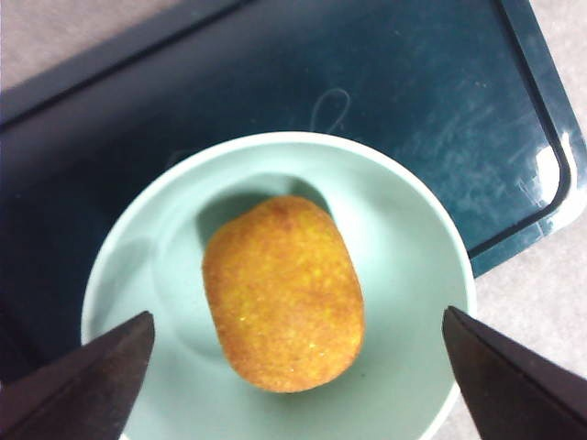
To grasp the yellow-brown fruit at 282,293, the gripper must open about 5 centimetres.
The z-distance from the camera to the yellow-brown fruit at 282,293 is 14 centimetres.
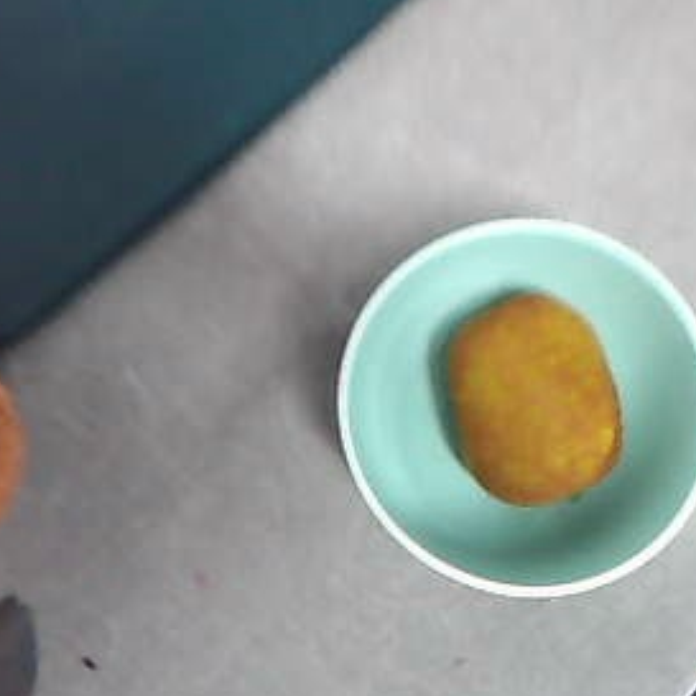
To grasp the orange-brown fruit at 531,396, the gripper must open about 5 centimetres.
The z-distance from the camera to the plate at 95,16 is 44 centimetres.
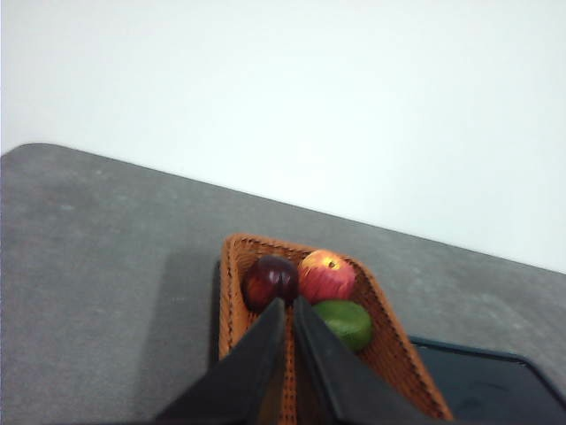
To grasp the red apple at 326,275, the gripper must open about 7 centimetres.
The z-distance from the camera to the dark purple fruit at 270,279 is 43 centimetres.
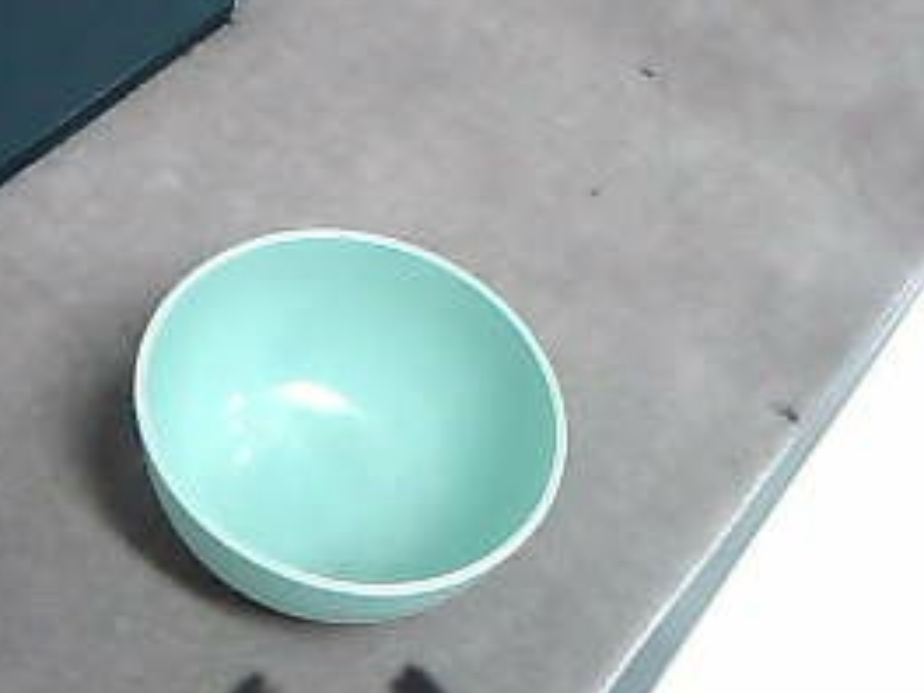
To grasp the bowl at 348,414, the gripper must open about 12 centimetres.
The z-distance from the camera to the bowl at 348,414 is 49 centimetres.
